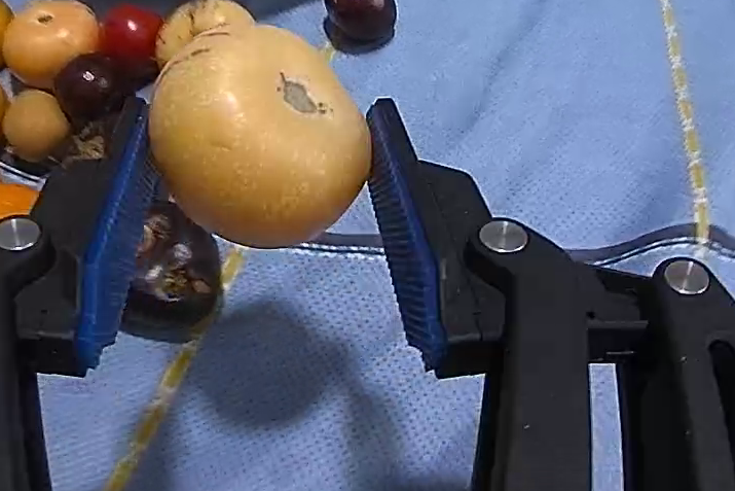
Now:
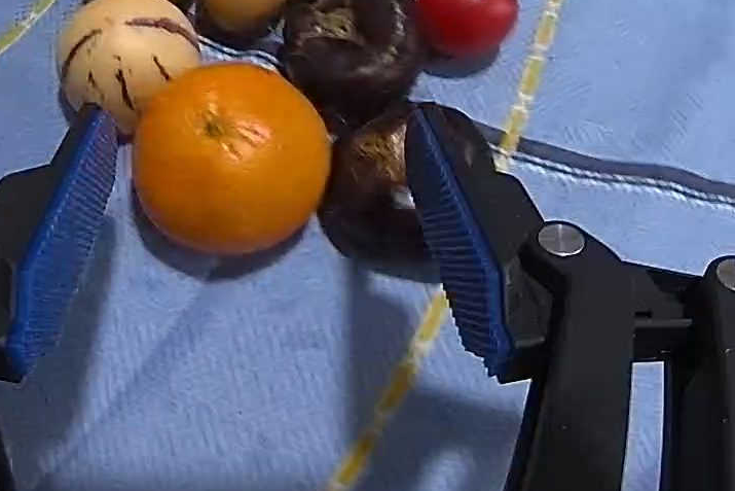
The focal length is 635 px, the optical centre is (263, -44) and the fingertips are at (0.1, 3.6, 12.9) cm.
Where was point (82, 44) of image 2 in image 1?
out of view
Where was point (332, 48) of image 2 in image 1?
[86, 166]
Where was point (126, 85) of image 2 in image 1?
out of view
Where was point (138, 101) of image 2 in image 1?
out of view
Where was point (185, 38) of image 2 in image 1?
out of view
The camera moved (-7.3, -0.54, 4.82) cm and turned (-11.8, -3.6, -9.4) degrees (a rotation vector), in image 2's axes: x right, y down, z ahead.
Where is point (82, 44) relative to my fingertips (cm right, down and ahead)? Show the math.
In image 1: out of view, so can't triangulate
Depth ≈ 16.0 cm
Right of the camera ≈ -4.7 cm
Down from the camera ≈ 2.3 cm
Offset = (right, down, depth) - fingertips = (-4.7, 2.3, 16.0) - (0.1, 3.6, 12.9) = (-4.8, -1.3, 3.1) cm
Is that point where the fingertips would close? no
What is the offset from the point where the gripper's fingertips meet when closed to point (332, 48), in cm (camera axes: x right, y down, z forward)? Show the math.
In image 1: (86, 166)
Lens distortion: too large to triangulate
Depth ≈ 16.9 cm
Right of the camera = (x - centre x) · depth / focal length = (332 - 263) · 16.9 / 635 = 1.8 cm
Down from the camera = (y - centre y) · depth / focal length = (48 - (-44)) · 16.9 / 635 = 2.4 cm
Offset = (right, down, depth) - fingertips = (1.8, 2.4, 16.9) - (0.1, 3.6, 12.9) = (1.7, -1.2, 4.0) cm
Is that point where the fingertips would close? no
